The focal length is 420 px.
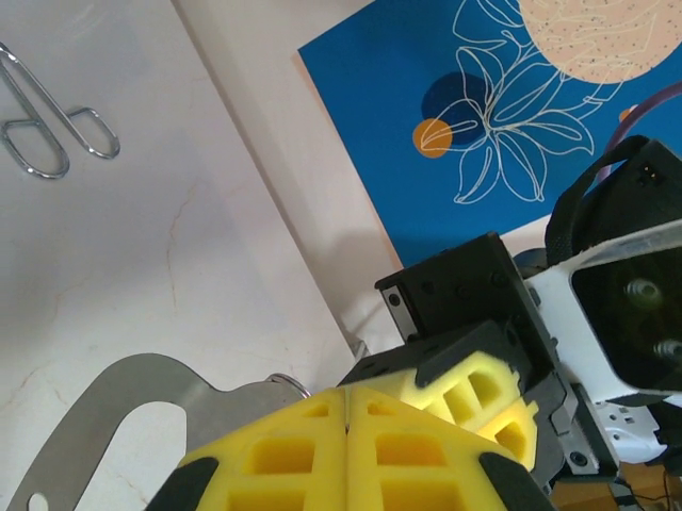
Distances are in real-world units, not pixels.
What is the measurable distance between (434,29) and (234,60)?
32.7 cm

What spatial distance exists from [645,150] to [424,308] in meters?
0.12

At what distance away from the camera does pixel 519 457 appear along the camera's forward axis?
12.5 centimetres

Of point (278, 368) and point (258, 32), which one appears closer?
point (278, 368)

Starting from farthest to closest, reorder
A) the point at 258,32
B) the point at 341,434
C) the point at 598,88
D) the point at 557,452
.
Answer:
the point at 258,32, the point at 598,88, the point at 557,452, the point at 341,434

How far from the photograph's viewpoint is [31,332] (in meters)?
0.25

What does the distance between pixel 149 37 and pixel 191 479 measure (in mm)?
596

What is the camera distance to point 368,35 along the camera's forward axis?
0.65m

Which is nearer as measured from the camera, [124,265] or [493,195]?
[124,265]

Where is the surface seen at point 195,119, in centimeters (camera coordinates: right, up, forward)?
(-18.9, 17.5, 54.0)

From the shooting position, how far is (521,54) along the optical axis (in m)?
0.62

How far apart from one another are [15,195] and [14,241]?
35 millimetres

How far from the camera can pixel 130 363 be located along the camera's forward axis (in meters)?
0.30

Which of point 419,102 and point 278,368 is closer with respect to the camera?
point 278,368

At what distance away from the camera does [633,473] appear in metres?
0.70

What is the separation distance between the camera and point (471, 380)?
0.13 meters

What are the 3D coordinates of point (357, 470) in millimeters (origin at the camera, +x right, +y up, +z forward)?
(2, -32, 62)

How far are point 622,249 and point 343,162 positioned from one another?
598 millimetres

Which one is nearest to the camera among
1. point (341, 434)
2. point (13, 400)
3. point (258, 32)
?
point (341, 434)

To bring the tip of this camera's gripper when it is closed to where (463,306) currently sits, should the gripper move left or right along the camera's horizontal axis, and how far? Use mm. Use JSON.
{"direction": "right", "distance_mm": 45}

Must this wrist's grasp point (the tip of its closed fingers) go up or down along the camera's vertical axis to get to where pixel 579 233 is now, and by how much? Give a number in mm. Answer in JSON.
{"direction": "up", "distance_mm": 45}

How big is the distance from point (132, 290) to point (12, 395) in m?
0.12

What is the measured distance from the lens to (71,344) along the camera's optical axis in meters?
0.27

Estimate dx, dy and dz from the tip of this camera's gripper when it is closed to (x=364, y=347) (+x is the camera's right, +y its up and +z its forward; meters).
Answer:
(0.040, -0.132, 0.659)

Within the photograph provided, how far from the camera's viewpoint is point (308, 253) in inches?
29.39

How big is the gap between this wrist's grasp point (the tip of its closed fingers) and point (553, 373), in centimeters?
8.6

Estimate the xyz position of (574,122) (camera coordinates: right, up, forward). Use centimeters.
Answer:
(35.0, 19.8, 62.4)
